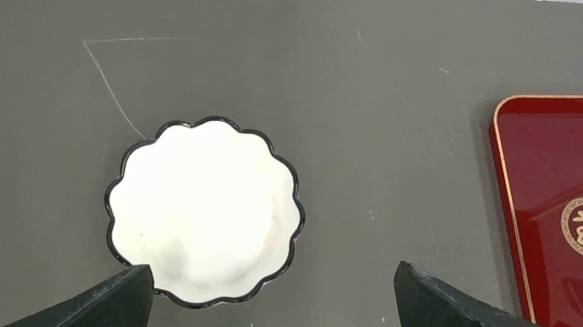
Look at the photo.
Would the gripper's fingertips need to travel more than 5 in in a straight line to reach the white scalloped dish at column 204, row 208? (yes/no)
Yes

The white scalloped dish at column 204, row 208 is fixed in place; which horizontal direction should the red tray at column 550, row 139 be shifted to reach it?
Left

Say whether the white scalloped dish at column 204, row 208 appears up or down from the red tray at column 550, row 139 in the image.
Down

